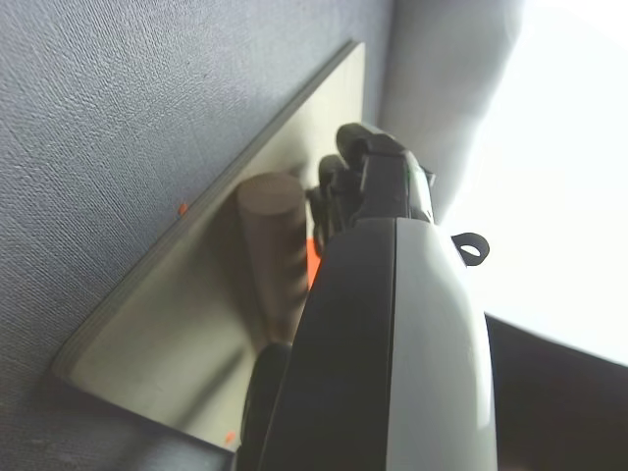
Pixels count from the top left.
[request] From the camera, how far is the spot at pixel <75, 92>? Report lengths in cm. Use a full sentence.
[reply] The picture puts the spot at pixel <75, 92> at a depth of 6.6 cm.
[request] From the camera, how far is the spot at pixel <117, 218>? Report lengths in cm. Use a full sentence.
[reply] The picture puts the spot at pixel <117, 218> at a depth of 8.6 cm.
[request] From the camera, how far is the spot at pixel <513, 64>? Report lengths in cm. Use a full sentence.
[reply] The picture puts the spot at pixel <513, 64> at a depth of 25.9 cm.
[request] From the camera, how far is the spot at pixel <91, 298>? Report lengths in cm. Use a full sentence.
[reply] The picture puts the spot at pixel <91, 298> at a depth of 8.6 cm.
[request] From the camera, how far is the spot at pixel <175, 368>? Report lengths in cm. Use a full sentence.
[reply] The picture puts the spot at pixel <175, 368> at a depth of 12.2 cm.
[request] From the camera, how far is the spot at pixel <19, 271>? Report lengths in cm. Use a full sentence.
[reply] The picture puts the spot at pixel <19, 271> at a depth of 6.7 cm.
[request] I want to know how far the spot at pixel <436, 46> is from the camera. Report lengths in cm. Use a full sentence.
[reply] The spot at pixel <436, 46> sits 26.5 cm from the camera.
